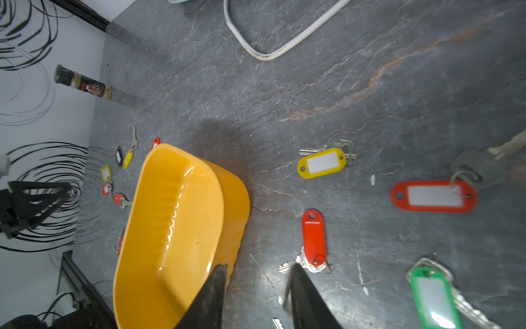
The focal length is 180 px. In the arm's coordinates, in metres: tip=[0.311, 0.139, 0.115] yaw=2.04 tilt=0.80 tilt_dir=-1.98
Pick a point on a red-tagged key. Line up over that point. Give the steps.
Red-tagged key: at (313, 227)
Where the gripper would land: (317, 230)
Gap right in the image ≈ -0.004 m
Gap up in the image ≈ 0.002 m
Image right, in the arm's axes = (cos(yaw), sin(yaw)) = (cos(2.04), sin(2.04)) = (-0.452, 0.892)
Image up, in the arm's axes = (-sin(yaw), cos(yaw)) = (-0.892, -0.452)
Move = gap right * image right + gap up * image up = -0.004 * (-0.452, 0.892) + 0.002 * (-0.892, -0.452) = (0.000, -0.004) m
New position = tip + move = (0.311, 0.139) + (0.000, -0.004) = (0.311, 0.135) m
Distance to move = sqrt(0.000^2 + (-0.004)^2) = 0.004 m
Lined up before the move (within 0.02 m)? 0.004 < 0.02, so yes
